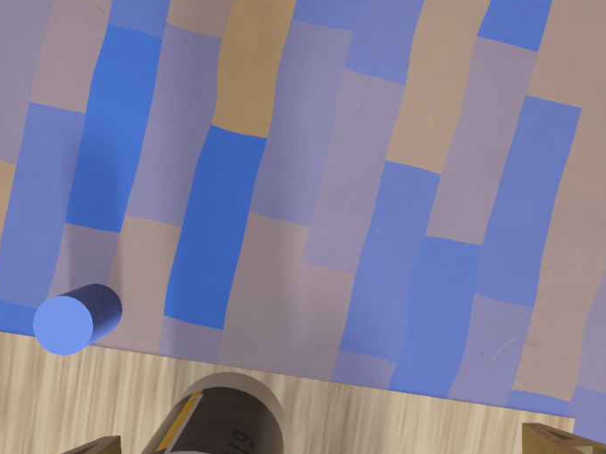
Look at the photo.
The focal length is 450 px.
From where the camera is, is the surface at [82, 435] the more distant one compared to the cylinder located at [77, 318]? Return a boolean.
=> True
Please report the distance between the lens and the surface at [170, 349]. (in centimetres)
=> Approx. 18.1 centimetres
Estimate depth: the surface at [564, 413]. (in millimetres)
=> Approx. 178 millimetres
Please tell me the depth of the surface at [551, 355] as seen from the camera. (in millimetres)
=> Approx. 177 millimetres
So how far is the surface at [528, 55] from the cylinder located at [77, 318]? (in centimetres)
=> Approx. 19.1 centimetres
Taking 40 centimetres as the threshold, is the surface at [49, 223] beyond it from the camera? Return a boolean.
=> False
